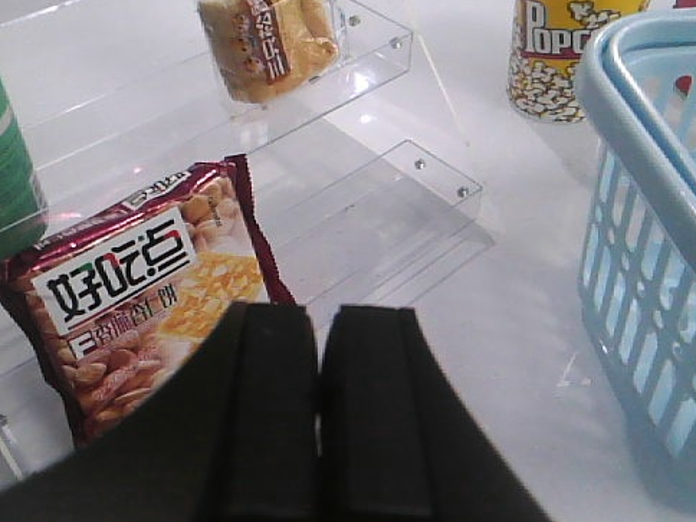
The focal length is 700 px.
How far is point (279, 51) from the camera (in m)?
0.45
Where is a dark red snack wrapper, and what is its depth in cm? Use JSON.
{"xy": [115, 298], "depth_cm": 36.2}
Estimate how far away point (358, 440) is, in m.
0.08
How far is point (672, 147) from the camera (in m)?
0.30
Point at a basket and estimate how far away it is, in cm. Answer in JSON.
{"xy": [678, 87], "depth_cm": 40.0}
